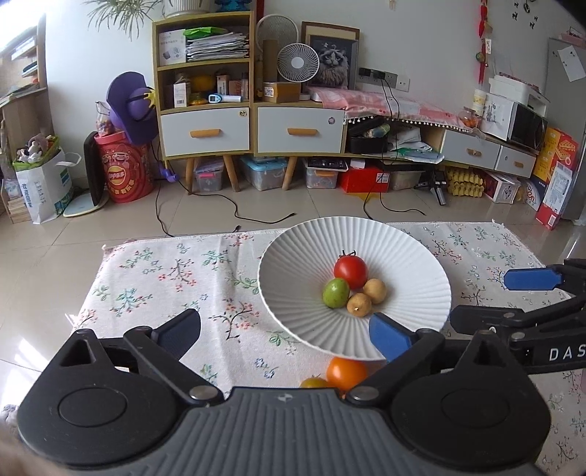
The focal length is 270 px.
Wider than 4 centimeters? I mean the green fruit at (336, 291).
no
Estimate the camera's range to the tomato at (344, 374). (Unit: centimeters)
The depth of the tomato at (344, 374) is 21.0 centimeters.
